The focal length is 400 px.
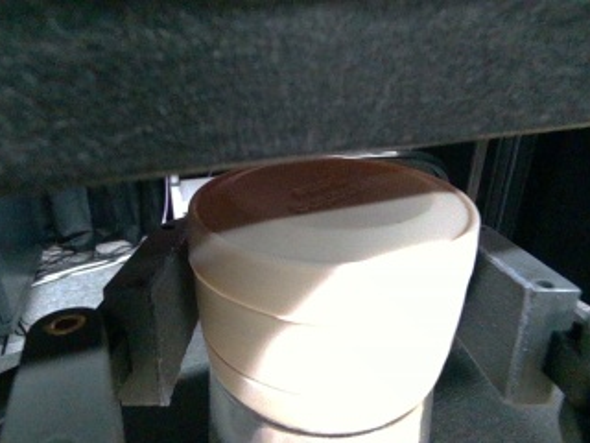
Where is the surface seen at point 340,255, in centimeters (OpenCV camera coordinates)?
(0.7, 0.5, 6.4)

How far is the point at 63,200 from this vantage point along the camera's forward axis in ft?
5.973

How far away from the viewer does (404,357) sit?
0.070 meters

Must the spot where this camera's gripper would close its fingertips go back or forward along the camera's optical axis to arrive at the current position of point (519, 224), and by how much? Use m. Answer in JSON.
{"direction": "forward", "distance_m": 1.184}

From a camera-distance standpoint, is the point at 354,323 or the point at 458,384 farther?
the point at 458,384

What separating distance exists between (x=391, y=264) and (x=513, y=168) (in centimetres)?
131.8

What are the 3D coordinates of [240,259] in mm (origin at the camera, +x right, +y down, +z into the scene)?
(-9, 6, 65)

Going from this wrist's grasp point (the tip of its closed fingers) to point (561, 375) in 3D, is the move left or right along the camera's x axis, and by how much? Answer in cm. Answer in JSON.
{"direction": "right", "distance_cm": 4.1}

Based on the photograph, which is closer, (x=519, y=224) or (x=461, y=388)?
(x=461, y=388)

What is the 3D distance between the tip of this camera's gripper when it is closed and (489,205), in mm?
1317

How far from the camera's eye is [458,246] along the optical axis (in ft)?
0.224

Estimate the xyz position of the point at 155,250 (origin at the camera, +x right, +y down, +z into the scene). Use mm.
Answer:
(-29, 6, 82)

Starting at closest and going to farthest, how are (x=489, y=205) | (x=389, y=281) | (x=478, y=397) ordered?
1. (x=389, y=281)
2. (x=478, y=397)
3. (x=489, y=205)

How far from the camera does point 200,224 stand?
7.3cm

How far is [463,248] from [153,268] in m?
0.056

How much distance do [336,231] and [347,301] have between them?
0.044 feet

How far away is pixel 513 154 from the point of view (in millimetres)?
1197

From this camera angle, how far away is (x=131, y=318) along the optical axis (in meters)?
0.070

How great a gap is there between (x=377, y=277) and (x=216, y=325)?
0.031 m

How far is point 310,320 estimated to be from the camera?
6.4 cm

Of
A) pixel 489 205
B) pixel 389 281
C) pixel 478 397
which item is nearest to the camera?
pixel 389 281

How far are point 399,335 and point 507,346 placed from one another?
2.4 cm

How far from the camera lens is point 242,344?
2.75 inches

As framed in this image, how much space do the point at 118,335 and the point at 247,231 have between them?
0.029 m

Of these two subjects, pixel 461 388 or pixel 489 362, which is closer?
pixel 489 362

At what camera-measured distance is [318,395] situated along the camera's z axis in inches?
2.76

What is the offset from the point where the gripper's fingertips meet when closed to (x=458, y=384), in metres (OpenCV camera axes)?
(0.089, 0.086, 0.119)
